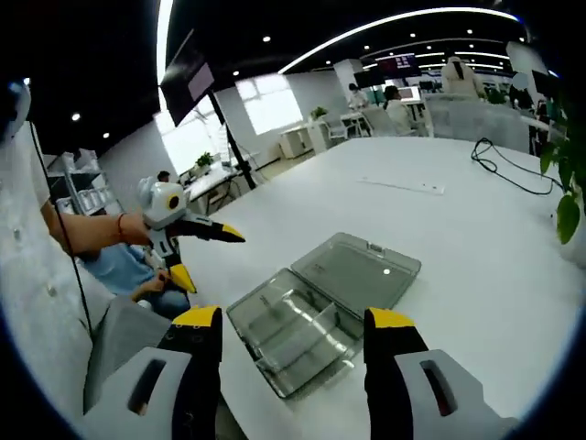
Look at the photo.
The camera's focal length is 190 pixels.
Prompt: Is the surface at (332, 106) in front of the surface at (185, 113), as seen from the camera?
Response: No

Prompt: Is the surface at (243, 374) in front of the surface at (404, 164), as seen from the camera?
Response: Yes

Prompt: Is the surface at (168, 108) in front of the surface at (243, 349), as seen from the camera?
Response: No

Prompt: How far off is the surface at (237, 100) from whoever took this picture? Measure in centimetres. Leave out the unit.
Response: 419.7

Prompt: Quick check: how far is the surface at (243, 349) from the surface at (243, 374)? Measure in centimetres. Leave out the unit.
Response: 4.1

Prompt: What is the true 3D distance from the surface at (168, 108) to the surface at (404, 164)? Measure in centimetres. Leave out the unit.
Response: 133.2

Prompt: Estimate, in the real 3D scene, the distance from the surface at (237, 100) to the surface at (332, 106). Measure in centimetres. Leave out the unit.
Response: 310.4

